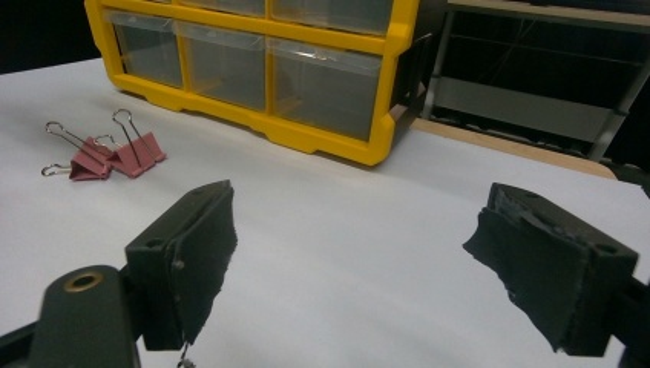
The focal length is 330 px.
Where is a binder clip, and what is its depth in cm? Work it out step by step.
Pixel: (134, 157)
Endpoints: (111, 163), (140, 134)
Size in pixels = √((140 − 111)² + (163 − 134)²) = 41 px
True size ≈ 3.5 cm
Distance from the camera = focal length × true size / size in pixels = 330 × 3.5 / 41 = 28.2 cm
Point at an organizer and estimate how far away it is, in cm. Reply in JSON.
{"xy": [281, 65], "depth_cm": 32.8}
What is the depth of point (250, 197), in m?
0.279
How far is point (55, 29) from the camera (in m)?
0.825
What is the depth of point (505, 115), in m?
1.579
